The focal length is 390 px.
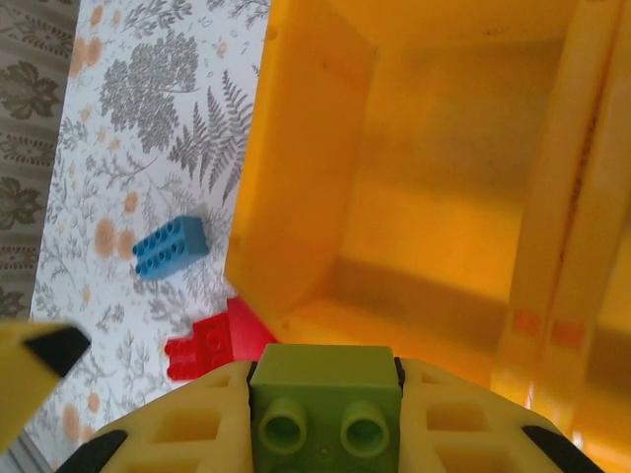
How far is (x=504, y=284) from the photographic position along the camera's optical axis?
0.174 m

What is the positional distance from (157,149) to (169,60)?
0.253ft

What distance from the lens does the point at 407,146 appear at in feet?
0.666

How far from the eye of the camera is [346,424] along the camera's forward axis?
0.076 meters

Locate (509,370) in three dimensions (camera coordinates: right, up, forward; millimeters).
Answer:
(52, -37, 105)

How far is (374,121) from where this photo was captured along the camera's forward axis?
0.702 feet

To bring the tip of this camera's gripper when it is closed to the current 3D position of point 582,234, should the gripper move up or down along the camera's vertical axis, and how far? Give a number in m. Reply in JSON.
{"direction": "up", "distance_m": 0.036}

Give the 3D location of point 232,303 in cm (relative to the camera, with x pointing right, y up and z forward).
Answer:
(-5.2, -4.0, 23.0)

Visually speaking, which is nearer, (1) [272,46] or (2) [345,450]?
(2) [345,450]

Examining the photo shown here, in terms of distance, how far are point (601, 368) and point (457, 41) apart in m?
0.159

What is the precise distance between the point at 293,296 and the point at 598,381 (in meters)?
0.135

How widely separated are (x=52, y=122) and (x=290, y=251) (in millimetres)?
477

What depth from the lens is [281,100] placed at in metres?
0.161

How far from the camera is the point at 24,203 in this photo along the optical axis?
1.605 ft

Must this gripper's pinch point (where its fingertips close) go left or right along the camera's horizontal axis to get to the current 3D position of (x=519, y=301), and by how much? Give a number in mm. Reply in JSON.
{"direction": "right", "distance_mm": 53}

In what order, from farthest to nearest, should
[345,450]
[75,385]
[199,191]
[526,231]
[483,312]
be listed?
[75,385] > [199,191] > [483,312] > [526,231] > [345,450]

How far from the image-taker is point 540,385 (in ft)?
0.327

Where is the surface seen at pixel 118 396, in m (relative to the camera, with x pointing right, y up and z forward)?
(-0.185, -0.149, 0.353)

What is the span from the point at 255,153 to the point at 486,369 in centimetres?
13.3

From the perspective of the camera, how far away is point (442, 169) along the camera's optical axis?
192 mm

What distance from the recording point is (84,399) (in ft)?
1.277

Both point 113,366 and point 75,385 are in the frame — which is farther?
point 75,385

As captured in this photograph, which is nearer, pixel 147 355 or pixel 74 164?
pixel 147 355

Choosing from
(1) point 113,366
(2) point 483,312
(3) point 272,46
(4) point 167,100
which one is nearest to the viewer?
(3) point 272,46

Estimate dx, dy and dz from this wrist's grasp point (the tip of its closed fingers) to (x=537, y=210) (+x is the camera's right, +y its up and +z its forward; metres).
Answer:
(0.057, 0.042, 0.009)

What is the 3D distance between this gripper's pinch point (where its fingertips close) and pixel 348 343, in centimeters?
8.1

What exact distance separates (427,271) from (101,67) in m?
0.398
